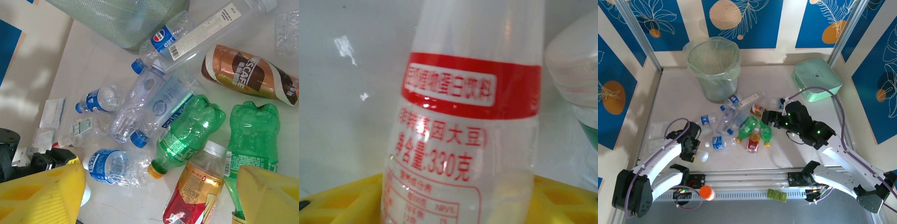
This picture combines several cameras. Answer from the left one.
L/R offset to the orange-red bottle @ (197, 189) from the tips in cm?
4.8 right

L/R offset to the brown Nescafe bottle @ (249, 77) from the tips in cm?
11.9 right

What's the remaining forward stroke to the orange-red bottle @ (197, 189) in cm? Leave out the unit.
10.9

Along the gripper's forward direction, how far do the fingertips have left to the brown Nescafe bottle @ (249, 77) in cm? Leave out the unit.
18.4

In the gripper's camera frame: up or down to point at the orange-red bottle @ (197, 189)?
down

